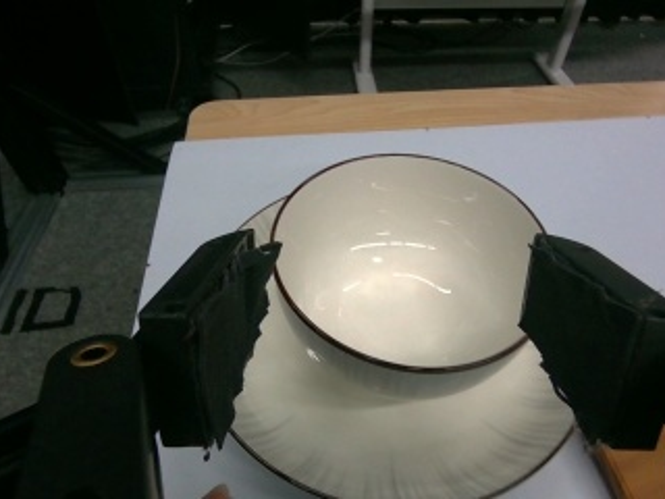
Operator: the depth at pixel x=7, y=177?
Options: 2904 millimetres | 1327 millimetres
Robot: 1327 millimetres
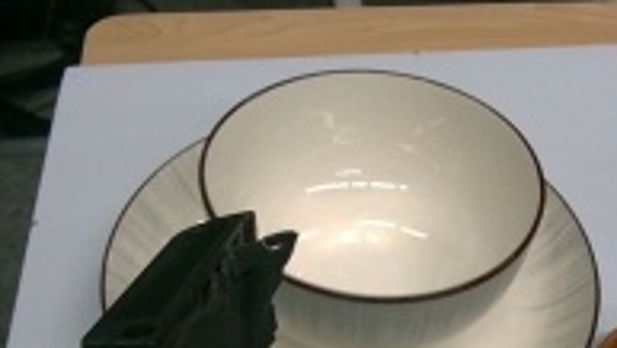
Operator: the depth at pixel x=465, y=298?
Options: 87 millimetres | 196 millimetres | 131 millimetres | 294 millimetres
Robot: 196 millimetres
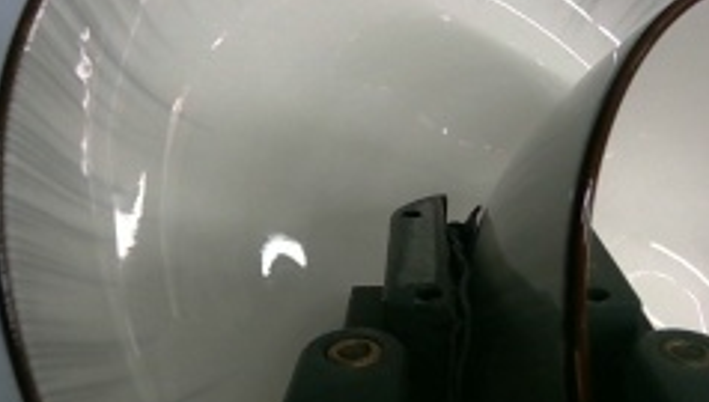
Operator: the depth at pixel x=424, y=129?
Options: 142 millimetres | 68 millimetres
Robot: 142 millimetres
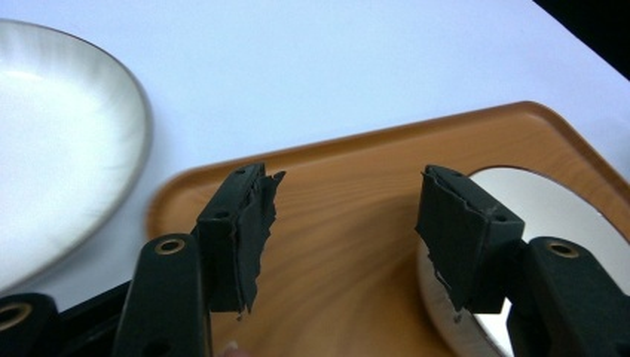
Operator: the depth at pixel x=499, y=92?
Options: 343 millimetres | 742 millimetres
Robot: 343 millimetres
